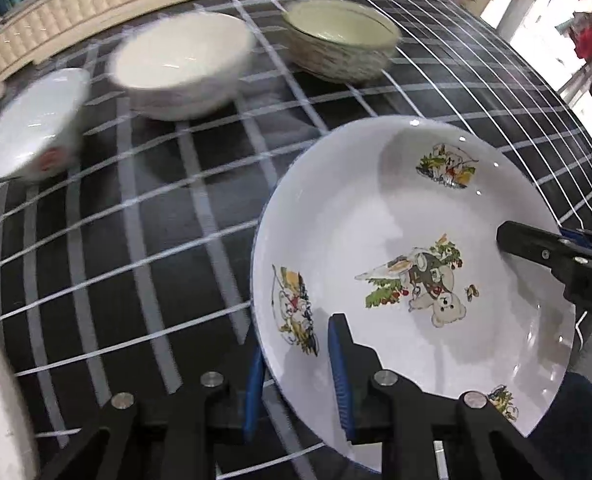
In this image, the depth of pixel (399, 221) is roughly 14.8 cm.
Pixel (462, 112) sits 25.5 cm from the camera.
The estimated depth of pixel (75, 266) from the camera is 16.7 cm.
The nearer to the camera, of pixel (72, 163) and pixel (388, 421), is pixel (388, 421).
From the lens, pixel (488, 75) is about 30.0 cm away.
